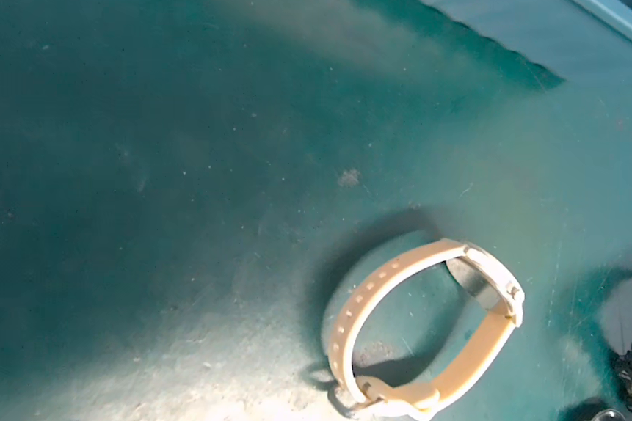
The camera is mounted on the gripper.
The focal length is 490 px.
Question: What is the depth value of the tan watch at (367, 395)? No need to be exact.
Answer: about 17 centimetres

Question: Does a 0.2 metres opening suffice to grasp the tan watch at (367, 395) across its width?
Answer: yep

